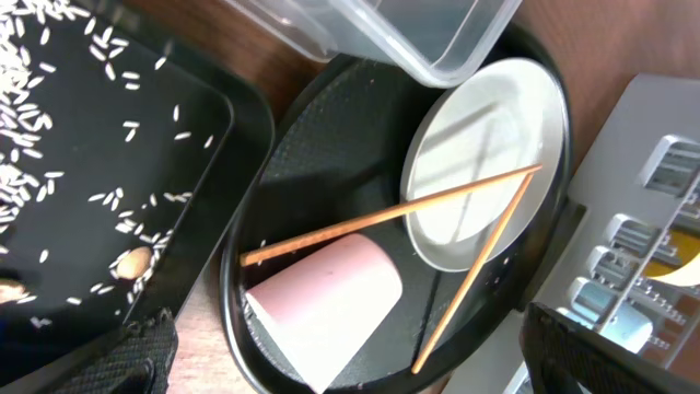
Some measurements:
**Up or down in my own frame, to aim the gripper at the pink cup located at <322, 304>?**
down

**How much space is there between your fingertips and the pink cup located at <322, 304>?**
0.114 meters

